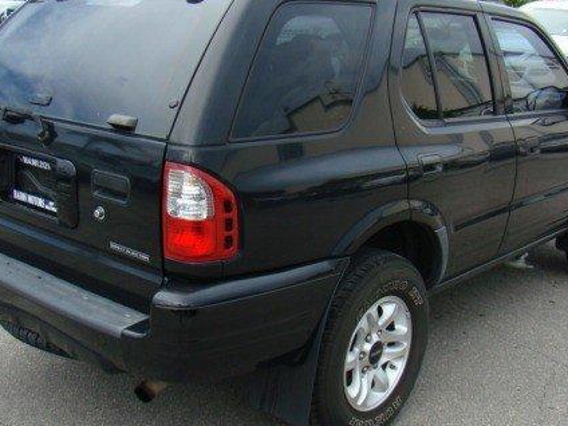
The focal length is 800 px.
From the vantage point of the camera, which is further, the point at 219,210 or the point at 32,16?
the point at 32,16

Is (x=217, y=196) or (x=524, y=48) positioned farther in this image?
(x=524, y=48)

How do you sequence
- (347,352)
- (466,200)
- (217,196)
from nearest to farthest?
(217,196) < (347,352) < (466,200)

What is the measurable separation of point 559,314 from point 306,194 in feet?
8.52

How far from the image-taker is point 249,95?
2.78m

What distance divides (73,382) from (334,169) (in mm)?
1717

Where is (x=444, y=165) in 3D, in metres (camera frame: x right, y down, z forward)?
(0.71, -0.21, 3.56)

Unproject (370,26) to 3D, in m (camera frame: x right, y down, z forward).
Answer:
(0.36, -0.77, 3.31)

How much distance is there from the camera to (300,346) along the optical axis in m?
2.97

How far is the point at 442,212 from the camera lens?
142 inches

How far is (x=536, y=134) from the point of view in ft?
14.2

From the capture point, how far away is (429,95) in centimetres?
358

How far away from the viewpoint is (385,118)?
3.27m

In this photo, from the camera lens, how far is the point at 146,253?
2.77 metres

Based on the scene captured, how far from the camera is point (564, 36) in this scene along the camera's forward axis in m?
14.9

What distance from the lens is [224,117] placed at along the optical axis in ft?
8.83

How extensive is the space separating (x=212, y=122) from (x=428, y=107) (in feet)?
4.16

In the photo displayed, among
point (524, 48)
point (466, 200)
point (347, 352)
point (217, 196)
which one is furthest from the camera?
point (524, 48)

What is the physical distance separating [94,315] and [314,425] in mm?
982

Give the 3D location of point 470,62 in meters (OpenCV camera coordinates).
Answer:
(0.91, -0.74, 3.94)

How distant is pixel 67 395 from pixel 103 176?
130cm

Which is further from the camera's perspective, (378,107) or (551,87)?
(551,87)

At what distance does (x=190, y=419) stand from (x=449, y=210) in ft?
4.86
